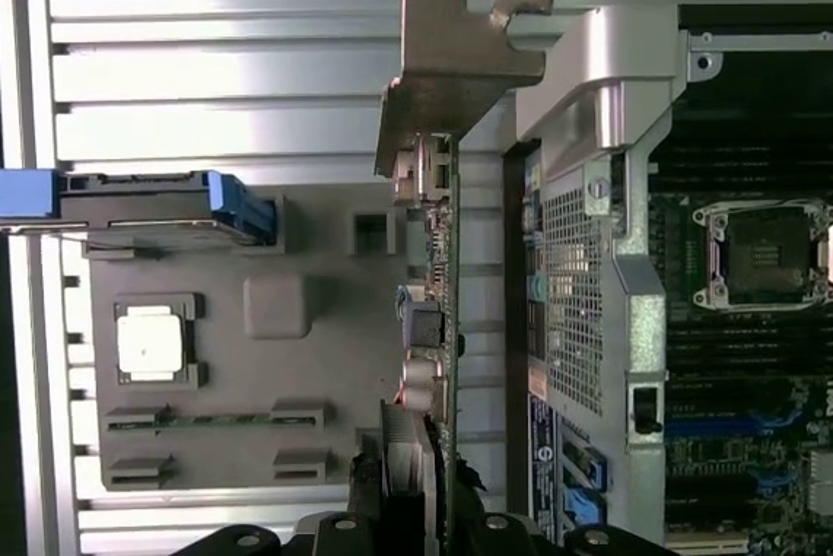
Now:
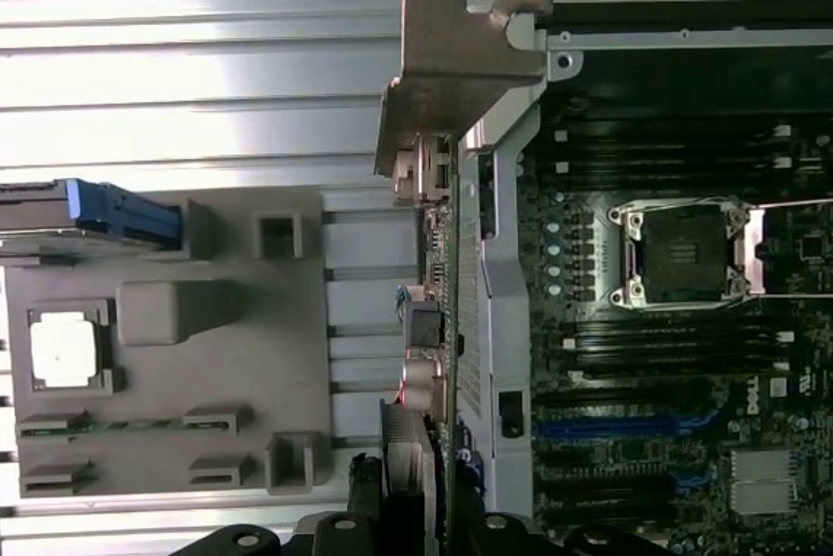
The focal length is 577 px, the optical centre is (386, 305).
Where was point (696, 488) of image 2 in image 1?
[776, 488]
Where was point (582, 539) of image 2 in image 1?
on the gripper
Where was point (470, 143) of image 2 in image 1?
[604, 142]
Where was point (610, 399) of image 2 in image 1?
[691, 398]
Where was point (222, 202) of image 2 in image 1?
[313, 197]
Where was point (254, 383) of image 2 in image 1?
[336, 378]
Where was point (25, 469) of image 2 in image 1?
[108, 462]
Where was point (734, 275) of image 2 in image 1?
[816, 276]
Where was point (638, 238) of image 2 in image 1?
[722, 239]
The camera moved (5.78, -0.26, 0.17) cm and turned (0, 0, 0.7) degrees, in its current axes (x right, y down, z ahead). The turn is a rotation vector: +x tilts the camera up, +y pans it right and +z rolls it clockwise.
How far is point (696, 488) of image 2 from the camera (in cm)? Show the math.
Same point in image 1: (776, 488)
Lens distortion: small
Without the rotation = (776, 488) rotated by (0, 0, -0.7) degrees = (778, 483)
Disparity in x = 778 - 696 = 82 px
Pixels from centre = 778 - 386 = 392 px
Depth = (focal length * move right - pixels from centre * move ahead) / disparity = (577 * 5.78 - 392 * 0.17) / 82 = (3335.06 - 66.64) / 82 = 3268.42 / 82 = 39.9 cm
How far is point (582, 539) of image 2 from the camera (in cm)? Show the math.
Same point in image 1: it moves with the camera, so can't triangulate
Estimated depth ~ 10.2 cm
